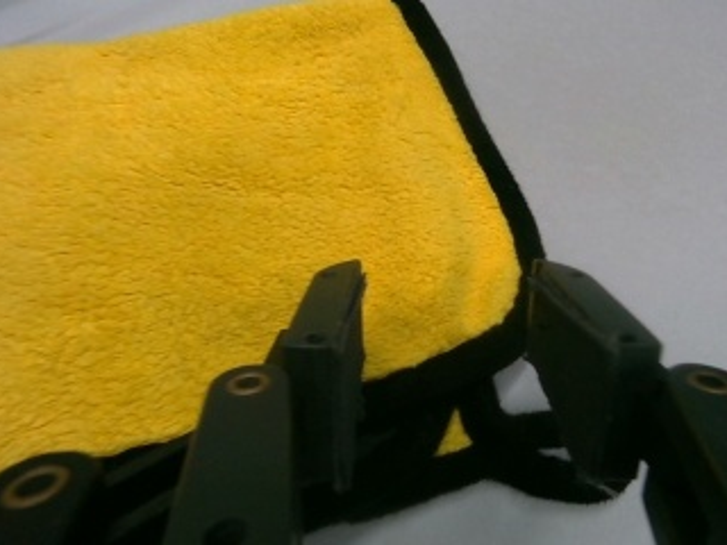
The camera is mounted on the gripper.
Query: the depth at the yellow cloth seen at [173, 205], in m? Number only.
Result: 0.142
Query: the depth at point [405, 191], in m? Number only.
Result: 0.146
Query: the depth at point [253, 491], in m? Number only.
Result: 0.051
Query: the depth at point [237, 344], in m? Number only.
Result: 0.126
Query: the depth at point [257, 78], in m? Number only.
Result: 0.162
Query: the depth at point [489, 262], in m? Number only.
Result: 0.134
Query: Point [1, 341] — depth, in m? Number only.
Result: 0.123
